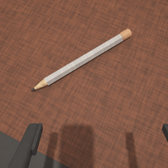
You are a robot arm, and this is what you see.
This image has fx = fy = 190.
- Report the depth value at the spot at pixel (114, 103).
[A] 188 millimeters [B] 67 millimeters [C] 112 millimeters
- A
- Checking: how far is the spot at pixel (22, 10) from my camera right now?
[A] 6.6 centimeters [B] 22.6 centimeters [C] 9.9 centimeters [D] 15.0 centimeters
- B
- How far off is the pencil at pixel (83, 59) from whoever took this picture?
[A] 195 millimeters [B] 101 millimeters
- A
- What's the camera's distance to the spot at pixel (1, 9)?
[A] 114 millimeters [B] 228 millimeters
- B
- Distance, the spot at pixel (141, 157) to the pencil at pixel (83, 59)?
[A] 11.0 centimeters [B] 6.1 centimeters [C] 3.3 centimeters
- A
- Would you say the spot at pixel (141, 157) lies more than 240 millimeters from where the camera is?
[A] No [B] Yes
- A
